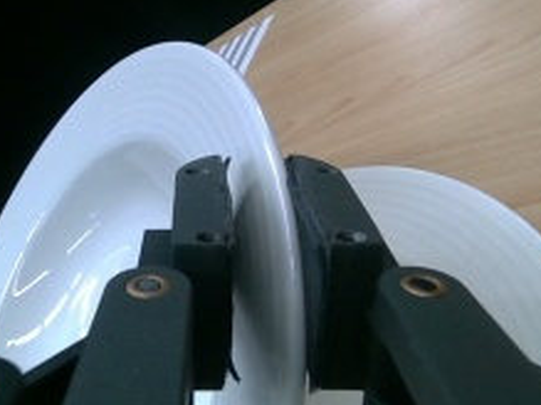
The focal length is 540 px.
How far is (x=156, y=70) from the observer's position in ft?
0.54

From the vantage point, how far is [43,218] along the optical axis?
8.38 inches

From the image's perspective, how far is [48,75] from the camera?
1.30 meters

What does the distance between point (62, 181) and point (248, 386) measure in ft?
0.49

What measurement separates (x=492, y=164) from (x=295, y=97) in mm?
190

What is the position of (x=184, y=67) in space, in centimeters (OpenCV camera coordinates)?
(-2.5, -3.8, 14.8)

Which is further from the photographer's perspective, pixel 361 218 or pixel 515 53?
pixel 515 53

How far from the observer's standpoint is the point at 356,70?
354mm

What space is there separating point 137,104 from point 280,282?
0.11 m

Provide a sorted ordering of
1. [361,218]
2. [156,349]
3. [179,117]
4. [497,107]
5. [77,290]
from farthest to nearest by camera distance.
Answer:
[497,107]
[77,290]
[179,117]
[361,218]
[156,349]

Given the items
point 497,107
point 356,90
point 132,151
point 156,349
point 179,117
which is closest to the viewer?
point 156,349

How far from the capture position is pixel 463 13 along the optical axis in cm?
31.3

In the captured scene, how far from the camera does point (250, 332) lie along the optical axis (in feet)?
0.29

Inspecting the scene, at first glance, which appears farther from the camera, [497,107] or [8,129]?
[8,129]

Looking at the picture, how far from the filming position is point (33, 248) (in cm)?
21.5

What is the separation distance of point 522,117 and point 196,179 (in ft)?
0.60

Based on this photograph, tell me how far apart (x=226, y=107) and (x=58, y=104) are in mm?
1336

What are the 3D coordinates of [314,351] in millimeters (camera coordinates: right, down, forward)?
(6, 22, 81)

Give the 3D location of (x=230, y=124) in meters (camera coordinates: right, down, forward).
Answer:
(-0.009, -0.016, 0.113)

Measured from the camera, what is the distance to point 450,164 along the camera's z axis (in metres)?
0.24

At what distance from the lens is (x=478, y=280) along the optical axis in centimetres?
14.6

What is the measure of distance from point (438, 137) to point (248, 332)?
0.20 metres
